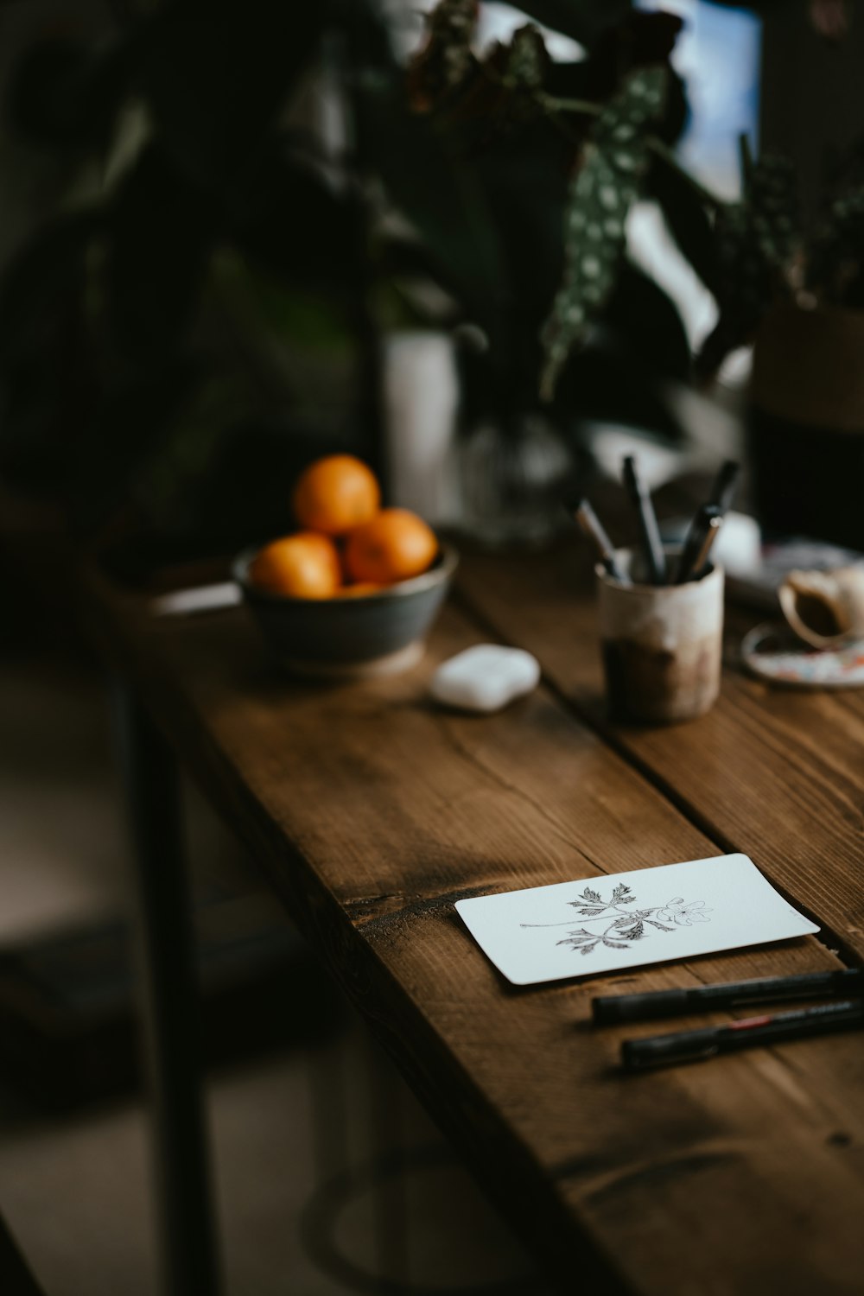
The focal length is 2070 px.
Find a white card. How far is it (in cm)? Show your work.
Position in the image: (630, 920)
Edges: (474, 936), (814, 923)
Size in pixels = √((814 - 474)² + (936 - 923)²) = 340 px
Actual size ≈ 16.3 cm
Distance from the camera = focal length × actual size / size in pixels = 2070 × 16.3 / 340 = 99.2 cm
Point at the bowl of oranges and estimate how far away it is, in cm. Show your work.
Position in the image: (347, 577)
Edges: (345, 455), (347, 673)
Size in pixels = √((347 - 345)² + (673 - 455)²) = 218 px
Actual size ≈ 13.4 cm
Distance from the camera = focal length × actual size / size in pixels = 2070 × 13.4 / 218 = 127.2 cm
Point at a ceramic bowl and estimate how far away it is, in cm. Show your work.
Position in the image: (350, 621)
Edges: (262, 629), (435, 613)
Size in pixels = √((435 - 262)² + (629 - 613)²) = 174 px
Actual size ≈ 10.6 cm
Distance from the camera = focal length × actual size / size in pixels = 2070 × 10.6 / 174 = 126.1 cm
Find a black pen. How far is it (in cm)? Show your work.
Position in the image: (645, 521)
Edges: (627, 455), (662, 583)
Size in pixels = √((662 - 627)² + (583 - 455)²) = 133 px
Actual size ≈ 7.8 cm
Distance from the camera = focal length × actual size / size in pixels = 2070 × 7.8 / 133 = 121.4 cm
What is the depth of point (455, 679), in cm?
122.0
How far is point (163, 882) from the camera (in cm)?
147.9
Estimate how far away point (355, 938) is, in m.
1.003
